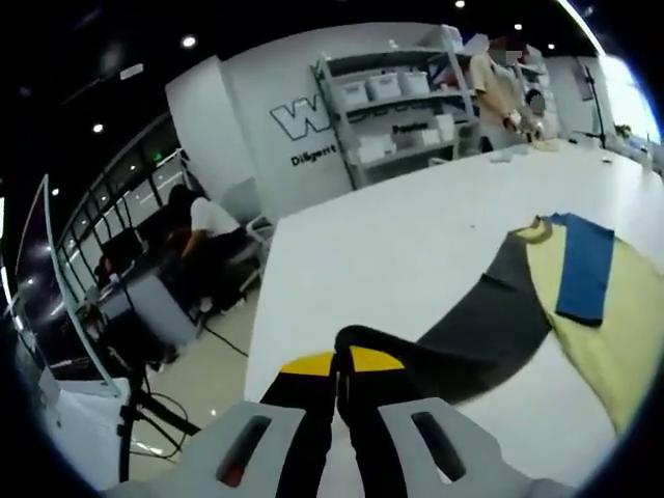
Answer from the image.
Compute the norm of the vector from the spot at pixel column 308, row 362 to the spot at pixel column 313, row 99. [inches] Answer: 105.5 in.
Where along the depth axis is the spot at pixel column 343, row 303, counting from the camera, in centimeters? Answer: 35.2 cm.
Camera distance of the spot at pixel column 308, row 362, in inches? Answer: 3.6 in.
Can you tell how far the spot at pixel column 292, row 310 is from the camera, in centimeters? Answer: 37.5 cm.
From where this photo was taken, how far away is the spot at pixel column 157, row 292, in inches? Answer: 50.3 in.
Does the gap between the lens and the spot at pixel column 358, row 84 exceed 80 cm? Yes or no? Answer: Yes.
